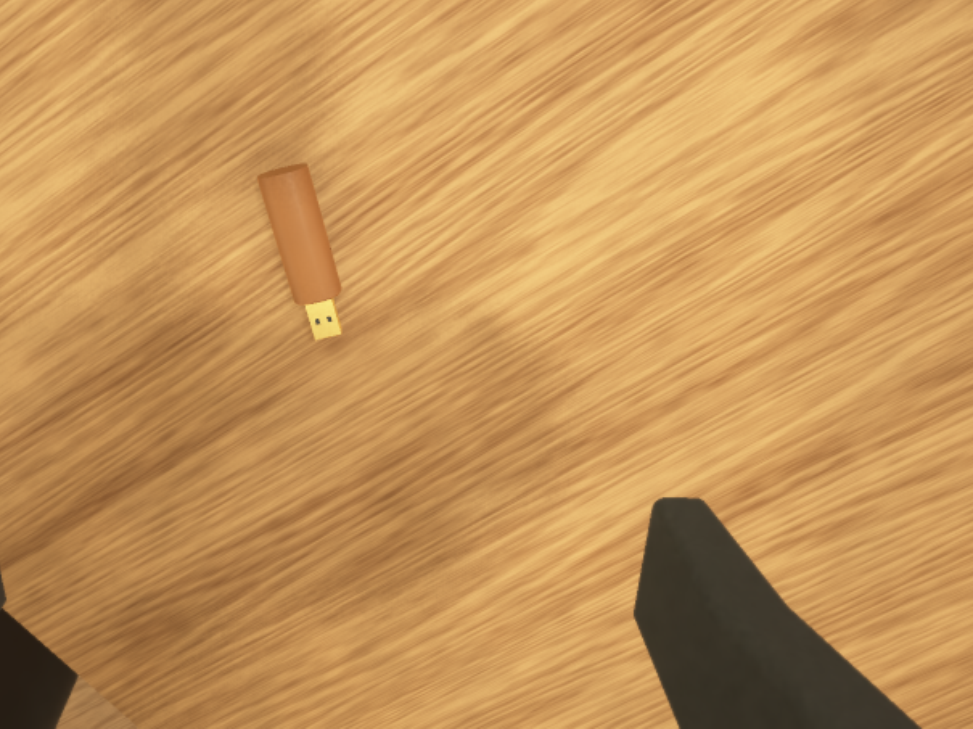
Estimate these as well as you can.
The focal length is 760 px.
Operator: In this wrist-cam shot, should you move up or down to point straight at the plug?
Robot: Move up in the image.
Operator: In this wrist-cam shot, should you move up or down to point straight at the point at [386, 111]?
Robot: Move up in the image.
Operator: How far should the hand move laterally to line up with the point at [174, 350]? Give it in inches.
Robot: 2 in to the left, roughly.
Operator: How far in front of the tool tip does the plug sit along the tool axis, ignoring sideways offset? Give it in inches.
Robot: 5 in from the fingertips.
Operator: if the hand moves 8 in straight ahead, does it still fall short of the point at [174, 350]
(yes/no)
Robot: No.
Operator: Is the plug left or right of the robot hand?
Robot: From what I can see, left.
